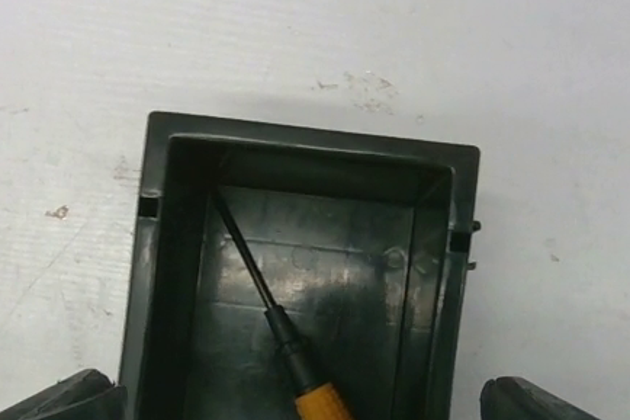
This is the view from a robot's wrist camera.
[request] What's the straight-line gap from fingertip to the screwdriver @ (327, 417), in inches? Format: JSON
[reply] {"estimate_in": 5.1}
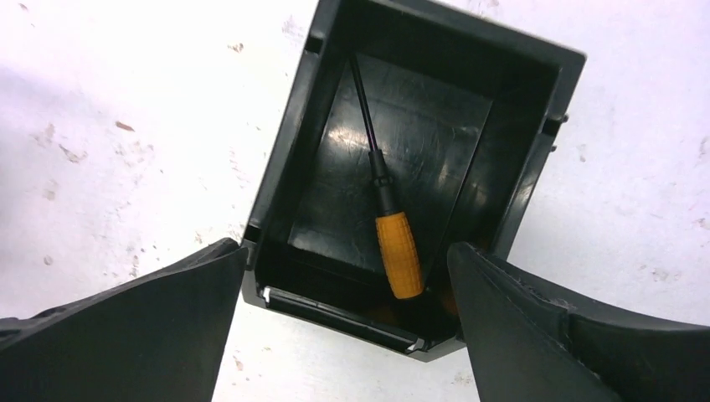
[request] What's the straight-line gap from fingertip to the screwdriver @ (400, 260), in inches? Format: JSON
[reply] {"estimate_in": 3.2}
